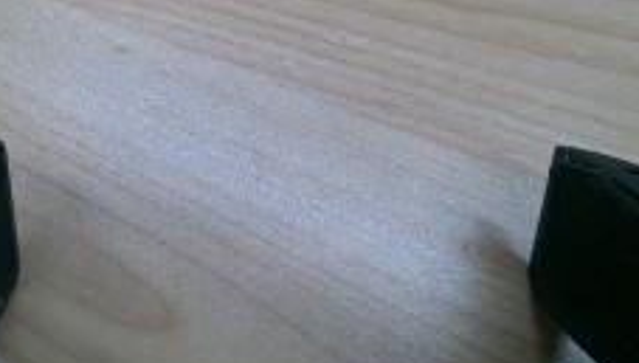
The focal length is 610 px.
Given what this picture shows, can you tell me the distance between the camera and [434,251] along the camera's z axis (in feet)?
0.35

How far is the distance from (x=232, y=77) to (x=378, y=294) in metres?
0.05

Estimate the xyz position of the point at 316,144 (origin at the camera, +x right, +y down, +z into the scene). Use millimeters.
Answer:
(-1, -7, 111)

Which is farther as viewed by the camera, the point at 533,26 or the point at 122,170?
the point at 533,26

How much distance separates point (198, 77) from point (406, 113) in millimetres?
39

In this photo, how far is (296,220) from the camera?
10.5 centimetres

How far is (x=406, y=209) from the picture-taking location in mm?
109

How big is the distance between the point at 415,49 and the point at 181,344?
0.233 ft

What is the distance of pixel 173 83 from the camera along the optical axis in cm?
11.2

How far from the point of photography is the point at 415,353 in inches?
3.89

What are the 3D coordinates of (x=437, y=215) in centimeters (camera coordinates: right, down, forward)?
(1.9, 0.6, 10.9)

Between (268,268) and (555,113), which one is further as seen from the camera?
(555,113)

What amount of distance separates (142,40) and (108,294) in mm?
50

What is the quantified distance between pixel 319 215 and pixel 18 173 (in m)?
0.05

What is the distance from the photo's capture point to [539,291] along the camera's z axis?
4.09 inches

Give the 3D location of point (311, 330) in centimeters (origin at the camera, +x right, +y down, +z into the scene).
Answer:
(-0.2, 2.3, 9.8)

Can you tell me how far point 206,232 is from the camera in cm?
10.2

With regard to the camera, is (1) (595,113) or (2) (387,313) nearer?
(2) (387,313)

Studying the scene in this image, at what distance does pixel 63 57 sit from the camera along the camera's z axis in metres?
0.11

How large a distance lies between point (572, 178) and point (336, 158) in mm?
39

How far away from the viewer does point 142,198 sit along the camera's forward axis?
102 millimetres
